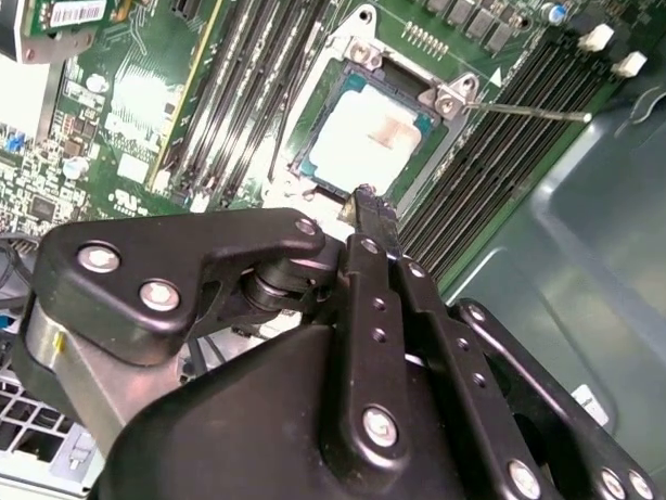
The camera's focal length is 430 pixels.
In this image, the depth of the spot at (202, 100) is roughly 195 millimeters.
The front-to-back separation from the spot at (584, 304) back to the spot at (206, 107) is 26 millimeters.
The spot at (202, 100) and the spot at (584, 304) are 185 millimeters apart.
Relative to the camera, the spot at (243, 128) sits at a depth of 203 millimeters.
